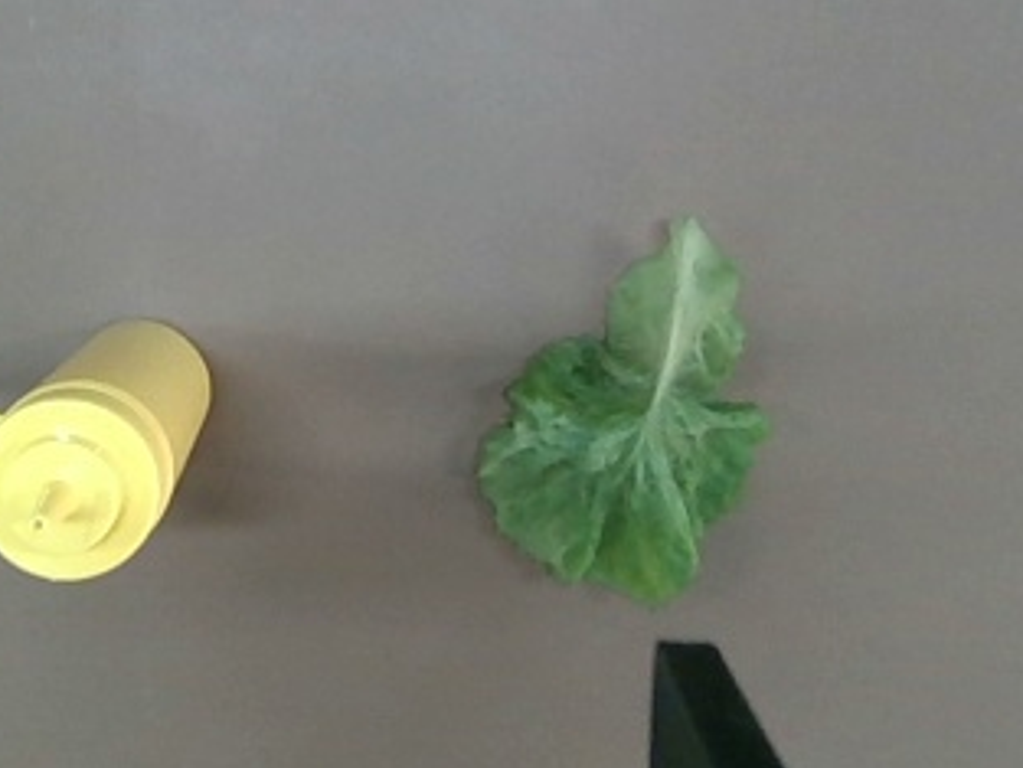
Operator: Which way should I push the lettuce leaf to get it farther from the yellow bottle at (83,465): left or right, from the camera's view?
Robot: Right
Operator: If this photo were rotated 90 degrees clockwise, would the yellow bottle at (83,465) end up above or below the lettuce leaf?
Robot: Above
